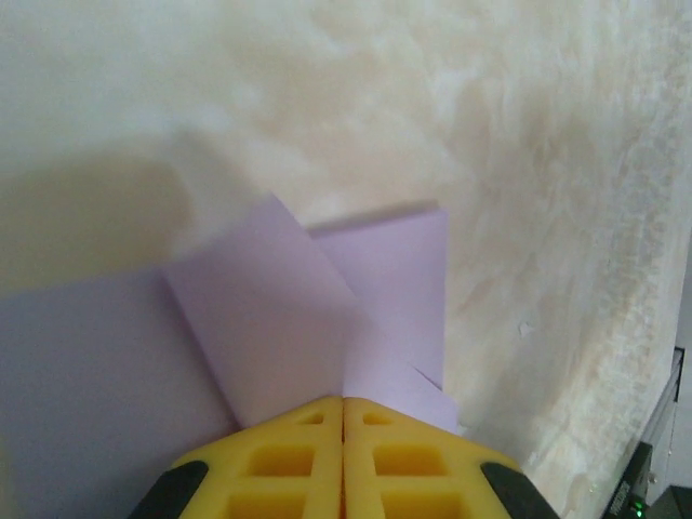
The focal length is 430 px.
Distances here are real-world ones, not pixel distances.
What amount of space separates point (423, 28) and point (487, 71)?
0.106 feet

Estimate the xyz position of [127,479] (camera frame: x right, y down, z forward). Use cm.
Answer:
(-3.3, 3.4, 6.6)

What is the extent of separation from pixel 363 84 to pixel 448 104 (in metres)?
0.03

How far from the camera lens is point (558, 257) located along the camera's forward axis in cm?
18.5

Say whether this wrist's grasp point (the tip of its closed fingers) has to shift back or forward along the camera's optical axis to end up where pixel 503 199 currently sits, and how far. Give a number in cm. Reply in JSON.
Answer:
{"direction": "forward", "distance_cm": 4.7}

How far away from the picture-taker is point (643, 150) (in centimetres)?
26.8

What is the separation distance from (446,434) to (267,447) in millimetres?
31

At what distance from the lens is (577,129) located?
0.592ft

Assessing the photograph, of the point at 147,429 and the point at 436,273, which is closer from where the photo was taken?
the point at 147,429

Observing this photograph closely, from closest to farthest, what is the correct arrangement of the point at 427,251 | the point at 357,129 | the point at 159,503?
the point at 159,503, the point at 357,129, the point at 427,251

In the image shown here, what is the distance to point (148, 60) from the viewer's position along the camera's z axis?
0.06m

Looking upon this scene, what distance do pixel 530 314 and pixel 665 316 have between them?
355 millimetres

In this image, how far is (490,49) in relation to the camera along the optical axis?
0.401 feet

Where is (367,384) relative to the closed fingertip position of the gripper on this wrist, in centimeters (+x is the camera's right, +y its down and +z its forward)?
(0.6, -0.5, 0.8)

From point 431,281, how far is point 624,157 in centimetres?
19.6

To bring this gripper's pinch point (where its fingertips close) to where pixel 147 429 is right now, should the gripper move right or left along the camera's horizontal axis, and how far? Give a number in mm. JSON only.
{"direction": "left", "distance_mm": 31}

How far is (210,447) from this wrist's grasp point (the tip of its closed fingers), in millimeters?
33

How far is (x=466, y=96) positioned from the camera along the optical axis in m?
0.12

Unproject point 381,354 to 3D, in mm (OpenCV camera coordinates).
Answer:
(10, 22, 103)

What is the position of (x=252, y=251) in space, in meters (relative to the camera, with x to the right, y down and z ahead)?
(-0.015, -0.002, 0.076)

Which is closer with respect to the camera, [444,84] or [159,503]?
[159,503]

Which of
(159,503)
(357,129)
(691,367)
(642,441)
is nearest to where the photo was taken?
(159,503)

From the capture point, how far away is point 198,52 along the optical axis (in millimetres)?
64

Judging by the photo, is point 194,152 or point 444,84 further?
point 444,84

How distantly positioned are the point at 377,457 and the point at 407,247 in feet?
0.17

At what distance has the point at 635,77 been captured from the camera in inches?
9.10

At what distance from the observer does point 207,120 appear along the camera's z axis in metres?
0.07
